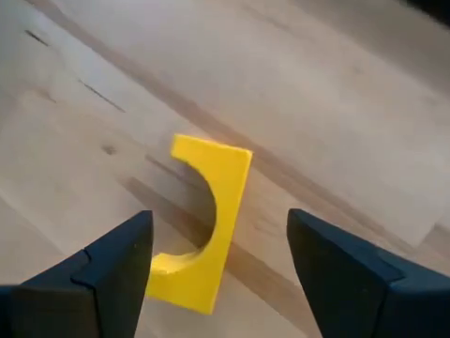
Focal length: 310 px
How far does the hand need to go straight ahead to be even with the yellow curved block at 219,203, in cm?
0.5 cm.
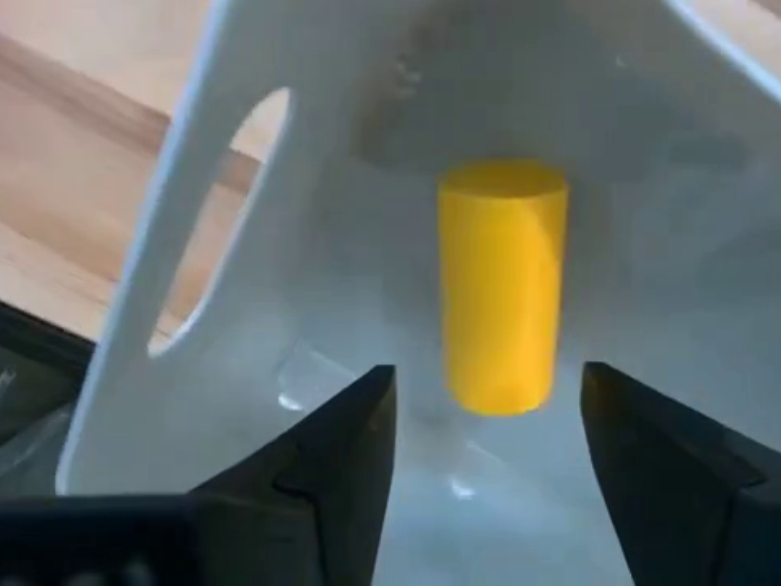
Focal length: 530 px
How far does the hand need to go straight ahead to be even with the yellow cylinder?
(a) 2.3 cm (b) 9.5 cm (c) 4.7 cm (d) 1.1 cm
a
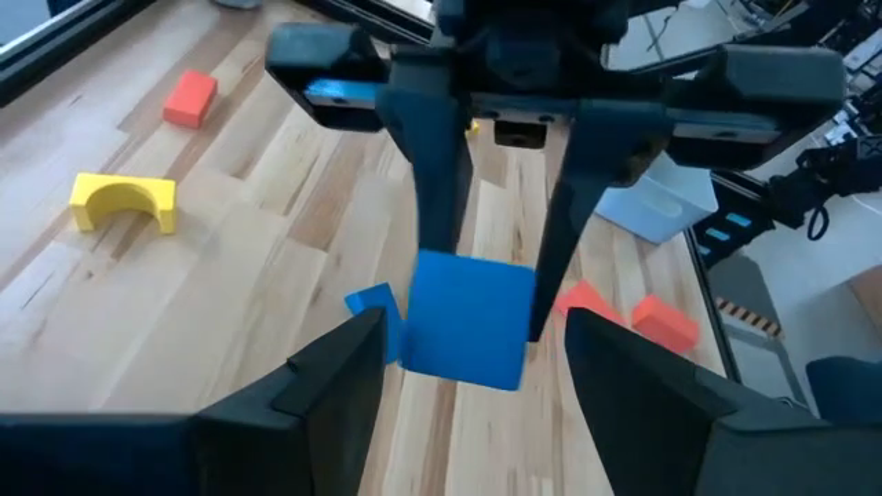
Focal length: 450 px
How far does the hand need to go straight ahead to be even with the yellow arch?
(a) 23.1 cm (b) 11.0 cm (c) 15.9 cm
a
